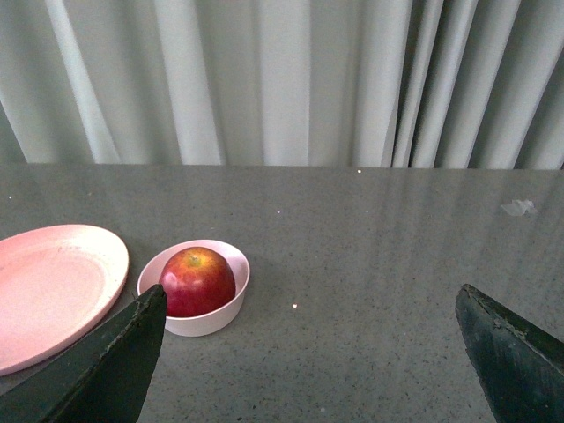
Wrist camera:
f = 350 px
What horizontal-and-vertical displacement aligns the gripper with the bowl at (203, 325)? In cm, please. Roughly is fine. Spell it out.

nine centimetres left, then twenty-one centimetres down

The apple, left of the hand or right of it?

left

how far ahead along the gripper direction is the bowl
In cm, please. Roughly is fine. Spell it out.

eighteen centimetres

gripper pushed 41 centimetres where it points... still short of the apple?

no

